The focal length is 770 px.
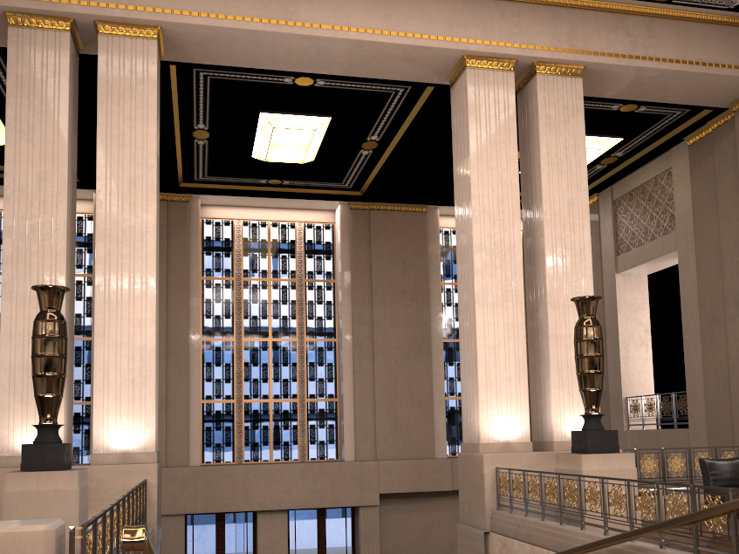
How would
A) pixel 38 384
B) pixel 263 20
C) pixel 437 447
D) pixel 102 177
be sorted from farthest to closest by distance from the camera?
1. pixel 437 447
2. pixel 263 20
3. pixel 102 177
4. pixel 38 384

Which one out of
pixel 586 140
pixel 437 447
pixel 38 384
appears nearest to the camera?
pixel 38 384

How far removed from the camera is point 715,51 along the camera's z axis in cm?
1160

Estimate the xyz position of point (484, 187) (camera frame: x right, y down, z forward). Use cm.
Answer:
(155, -120, 1054)

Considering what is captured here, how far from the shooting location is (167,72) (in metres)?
11.2

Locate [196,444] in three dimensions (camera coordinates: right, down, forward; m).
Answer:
(-3.54, 3.43, 15.50)

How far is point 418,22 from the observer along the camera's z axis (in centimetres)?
1062

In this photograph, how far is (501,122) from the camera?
10792 millimetres

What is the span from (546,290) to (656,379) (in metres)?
9.79

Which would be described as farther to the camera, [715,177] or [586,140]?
[586,140]

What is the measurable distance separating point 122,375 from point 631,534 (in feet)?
19.6

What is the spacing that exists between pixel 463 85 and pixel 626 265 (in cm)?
670

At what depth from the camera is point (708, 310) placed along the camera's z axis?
513 inches

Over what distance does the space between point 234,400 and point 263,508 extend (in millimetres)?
2489

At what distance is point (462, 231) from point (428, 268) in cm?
654

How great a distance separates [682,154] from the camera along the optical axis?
14.1 metres

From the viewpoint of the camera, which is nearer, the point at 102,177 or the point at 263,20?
the point at 102,177

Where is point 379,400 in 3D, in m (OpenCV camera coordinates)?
(0.23, 2.68, 16.42)

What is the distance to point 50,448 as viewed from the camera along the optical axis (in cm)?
734

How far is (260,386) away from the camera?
16.6 metres

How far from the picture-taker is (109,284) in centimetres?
922

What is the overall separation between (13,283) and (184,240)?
7.35 m
